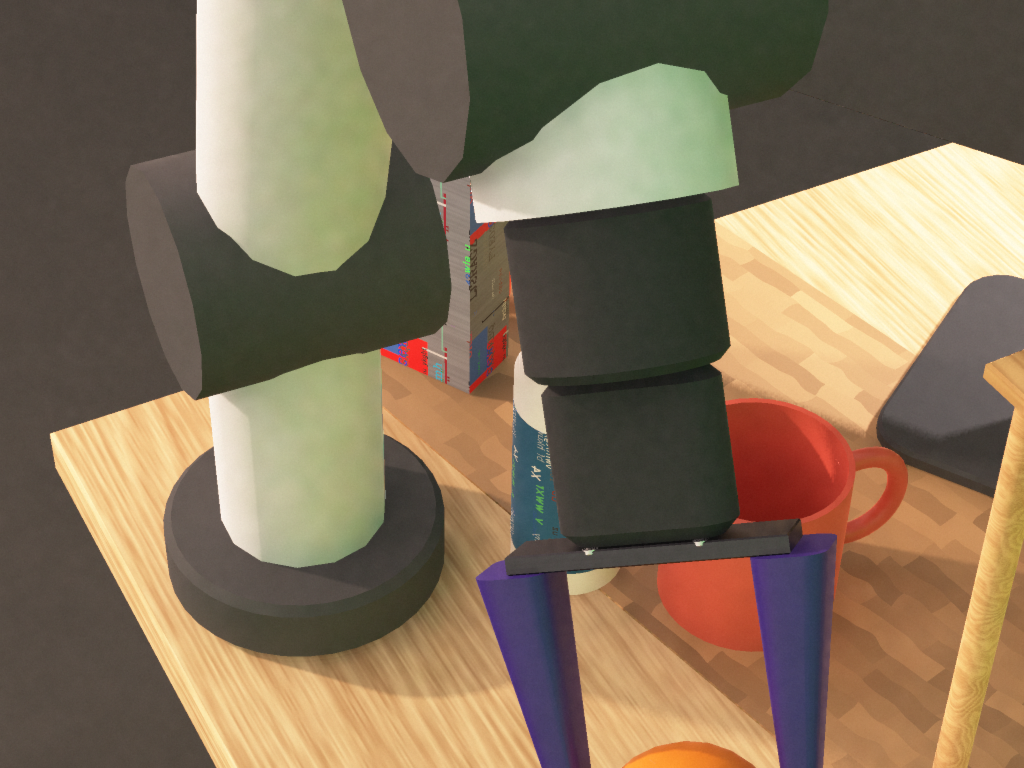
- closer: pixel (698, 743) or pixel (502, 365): Pixel (698, 743).
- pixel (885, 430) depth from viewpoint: 44.4 inches.
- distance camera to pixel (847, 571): 42.0 inches.
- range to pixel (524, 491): 40.1 inches.
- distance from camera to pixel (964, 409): 44.9 inches.
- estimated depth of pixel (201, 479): 41.7 inches.
